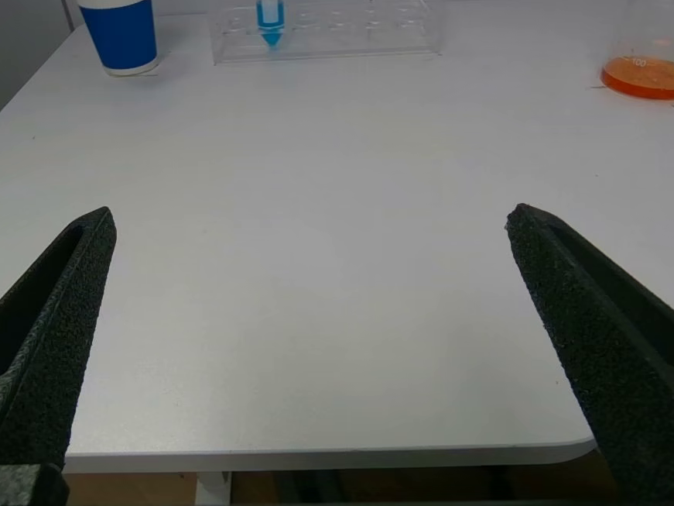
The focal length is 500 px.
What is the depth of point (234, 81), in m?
0.496
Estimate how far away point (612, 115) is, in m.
0.408
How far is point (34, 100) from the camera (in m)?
0.488
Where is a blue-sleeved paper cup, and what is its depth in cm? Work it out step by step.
Pixel: (116, 1)
Edges: (87, 27), (153, 11)
Span in pixels = √((153 - 87)² + (27 - 11)²) = 68 px
True span ≈ 6.5 cm
Distance = focal length · true span / span in pixels = 500 · 6.5 / 68 = 47.8 cm
